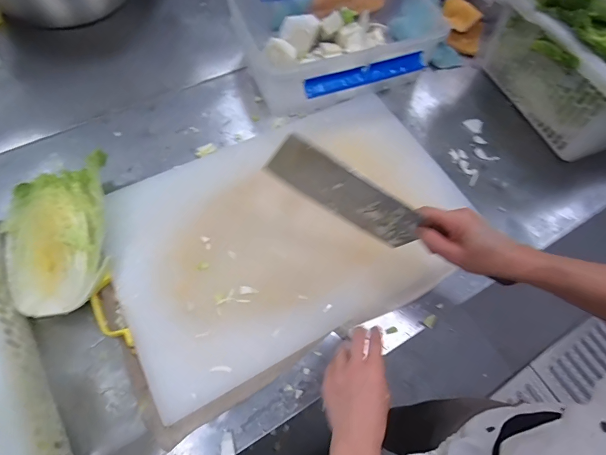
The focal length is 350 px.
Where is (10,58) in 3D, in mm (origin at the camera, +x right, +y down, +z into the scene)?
(-581, -335, 703)

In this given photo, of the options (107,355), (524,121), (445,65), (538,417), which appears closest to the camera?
(538,417)

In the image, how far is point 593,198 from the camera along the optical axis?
636 millimetres

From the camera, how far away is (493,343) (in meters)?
1.261

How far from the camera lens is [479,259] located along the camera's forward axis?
15.43 inches

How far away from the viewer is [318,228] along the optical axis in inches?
21.25

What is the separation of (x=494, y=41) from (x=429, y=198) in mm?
386

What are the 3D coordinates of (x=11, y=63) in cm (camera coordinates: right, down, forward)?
(-57.4, -32.2, 69.6)

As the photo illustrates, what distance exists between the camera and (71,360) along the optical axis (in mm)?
468

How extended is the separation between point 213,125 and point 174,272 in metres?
0.301

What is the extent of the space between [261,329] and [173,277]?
0.144 m

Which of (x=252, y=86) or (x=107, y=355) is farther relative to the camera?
(x=252, y=86)

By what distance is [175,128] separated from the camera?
2.132 feet

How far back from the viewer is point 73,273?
47.2 centimetres

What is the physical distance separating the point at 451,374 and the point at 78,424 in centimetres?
120.6

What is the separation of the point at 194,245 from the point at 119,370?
0.190 metres

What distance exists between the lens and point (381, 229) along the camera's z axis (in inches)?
18.31

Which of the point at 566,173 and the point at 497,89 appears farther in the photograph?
the point at 497,89

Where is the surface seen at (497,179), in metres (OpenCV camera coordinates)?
(0.351, -0.087, 0.638)

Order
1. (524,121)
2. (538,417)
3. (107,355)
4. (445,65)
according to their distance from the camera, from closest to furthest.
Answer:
1. (538,417)
2. (107,355)
3. (524,121)
4. (445,65)

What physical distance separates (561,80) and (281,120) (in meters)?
0.476

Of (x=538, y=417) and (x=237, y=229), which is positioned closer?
(x=538, y=417)

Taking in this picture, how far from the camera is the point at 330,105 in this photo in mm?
658
